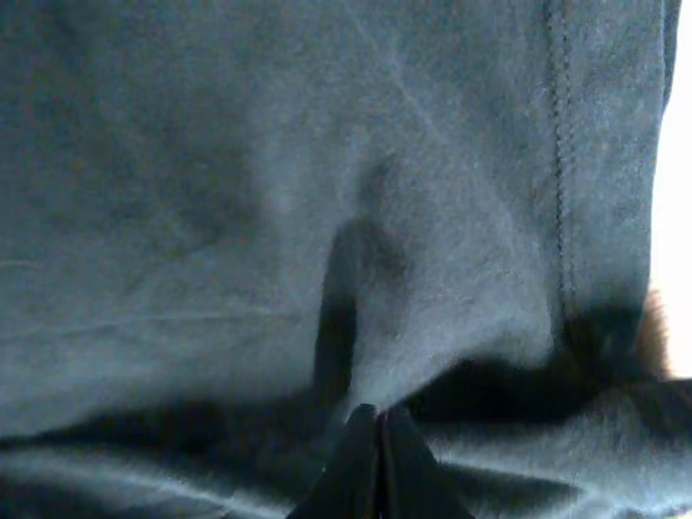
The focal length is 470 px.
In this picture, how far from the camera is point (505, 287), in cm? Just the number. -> 13.0
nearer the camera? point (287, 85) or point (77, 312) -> point (287, 85)
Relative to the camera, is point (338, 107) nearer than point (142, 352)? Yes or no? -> yes
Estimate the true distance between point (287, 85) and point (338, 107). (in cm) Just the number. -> 1.4
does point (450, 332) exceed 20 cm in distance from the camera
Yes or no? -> no
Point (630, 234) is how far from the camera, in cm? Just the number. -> 12.0
